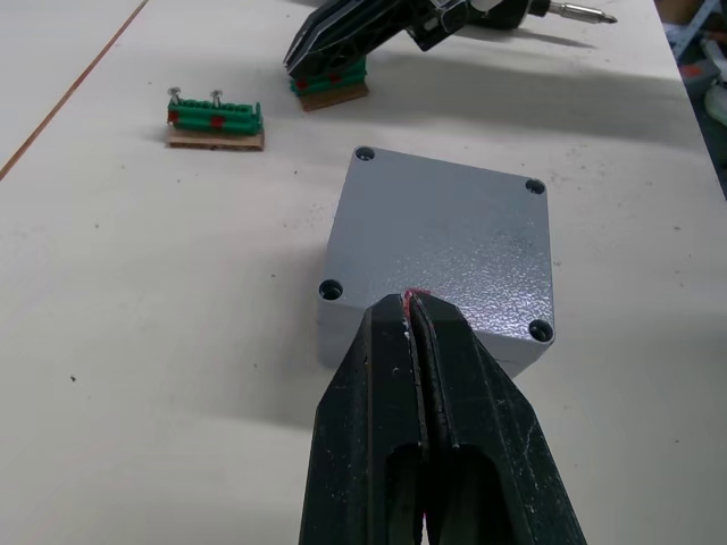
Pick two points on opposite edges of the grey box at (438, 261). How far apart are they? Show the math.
Physical size ≈ 7.5 cm
Edge pixels: (327, 255), (549, 268)
Size in the image = √((549 − 327)² + (268 − 255)²) = 222 px
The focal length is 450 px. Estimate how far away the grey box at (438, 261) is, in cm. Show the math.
Distance from the camera = focal length × physical size ÷ size in the image = 450 × 7.5 ÷ 222 = 15.2 cm
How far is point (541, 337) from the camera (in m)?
0.139
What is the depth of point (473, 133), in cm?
26.4
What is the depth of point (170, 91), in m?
0.258
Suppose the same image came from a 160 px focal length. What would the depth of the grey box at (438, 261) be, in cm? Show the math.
Distance from the camera = focal length × physical size ÷ size in the image = 160 × 7.5 ÷ 222 = 5.4 cm
